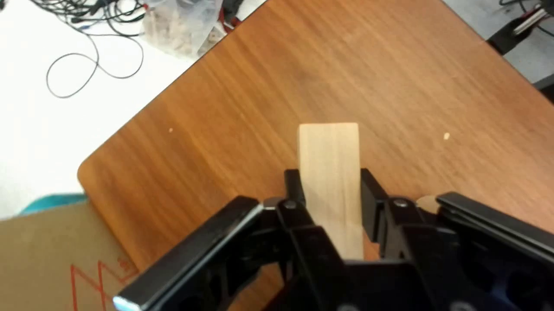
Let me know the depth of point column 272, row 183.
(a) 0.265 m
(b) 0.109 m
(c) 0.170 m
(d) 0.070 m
a
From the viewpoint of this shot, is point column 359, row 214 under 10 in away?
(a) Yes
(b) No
a
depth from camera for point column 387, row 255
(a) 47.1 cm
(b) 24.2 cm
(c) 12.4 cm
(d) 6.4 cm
c
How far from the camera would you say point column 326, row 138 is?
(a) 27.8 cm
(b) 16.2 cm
b
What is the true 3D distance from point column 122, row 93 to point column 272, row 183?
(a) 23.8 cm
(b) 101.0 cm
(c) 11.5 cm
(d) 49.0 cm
b
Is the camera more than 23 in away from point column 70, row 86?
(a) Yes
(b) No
a
